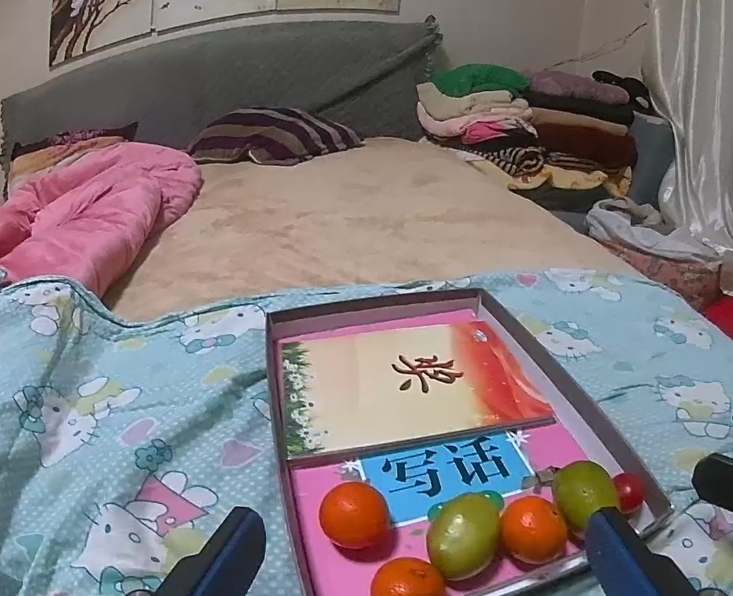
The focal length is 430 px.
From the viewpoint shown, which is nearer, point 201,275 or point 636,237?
point 201,275

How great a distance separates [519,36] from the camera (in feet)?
6.10

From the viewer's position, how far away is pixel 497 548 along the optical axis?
7.44 inches

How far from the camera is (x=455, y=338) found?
393 millimetres

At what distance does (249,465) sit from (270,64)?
6.221 ft

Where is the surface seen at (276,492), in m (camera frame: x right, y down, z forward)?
(-0.062, 0.123, 0.252)

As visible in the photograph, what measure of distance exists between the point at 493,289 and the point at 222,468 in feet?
1.22

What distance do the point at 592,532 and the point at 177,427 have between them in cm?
27.4

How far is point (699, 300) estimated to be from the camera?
1.14 meters

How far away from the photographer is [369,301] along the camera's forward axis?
1.388ft

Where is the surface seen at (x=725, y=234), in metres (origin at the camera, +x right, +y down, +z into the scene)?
(1.331, -0.339, 1.191)

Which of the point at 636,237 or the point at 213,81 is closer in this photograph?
the point at 636,237

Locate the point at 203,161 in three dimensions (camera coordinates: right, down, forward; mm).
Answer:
(-621, -540, 1477)

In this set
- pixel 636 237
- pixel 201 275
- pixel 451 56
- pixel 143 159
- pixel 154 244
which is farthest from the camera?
pixel 451 56

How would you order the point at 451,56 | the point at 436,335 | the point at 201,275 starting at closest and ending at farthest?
the point at 436,335 < the point at 201,275 < the point at 451,56

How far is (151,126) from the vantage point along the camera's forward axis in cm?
165.5

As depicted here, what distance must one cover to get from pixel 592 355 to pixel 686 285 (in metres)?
1.15

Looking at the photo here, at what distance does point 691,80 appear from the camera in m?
1.23

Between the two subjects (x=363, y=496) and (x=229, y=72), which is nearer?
(x=363, y=496)

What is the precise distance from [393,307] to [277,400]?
16.1 centimetres

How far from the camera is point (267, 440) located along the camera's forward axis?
29.6cm

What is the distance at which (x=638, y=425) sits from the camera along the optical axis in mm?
286

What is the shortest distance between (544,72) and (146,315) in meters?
1.87
